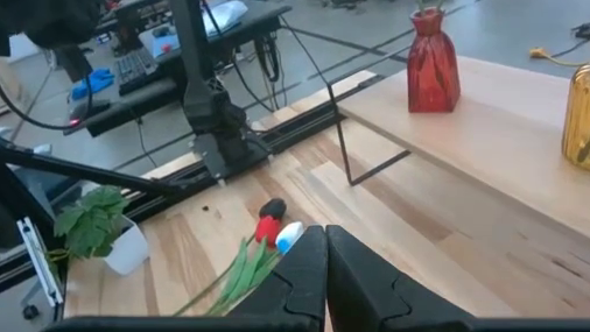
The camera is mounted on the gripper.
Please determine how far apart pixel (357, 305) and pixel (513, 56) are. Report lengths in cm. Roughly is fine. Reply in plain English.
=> distance from pixel (357, 305) to pixel (513, 56) is roughly 305 centimeters
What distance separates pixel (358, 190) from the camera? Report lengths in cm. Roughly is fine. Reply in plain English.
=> Pixel (358, 190) appears at a camera distance of 61 centimeters.
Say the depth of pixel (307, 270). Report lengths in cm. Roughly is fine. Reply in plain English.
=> Along the camera's viewing axis, pixel (307, 270) is 8 centimeters out.
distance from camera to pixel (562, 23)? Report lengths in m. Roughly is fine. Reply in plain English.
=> Looking through the camera, pixel (562, 23) is about 2.80 meters away.
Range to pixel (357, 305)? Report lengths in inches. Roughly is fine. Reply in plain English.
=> In this image, the depth of pixel (357, 305) is roughly 3 inches.
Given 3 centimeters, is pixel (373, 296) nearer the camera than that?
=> No.
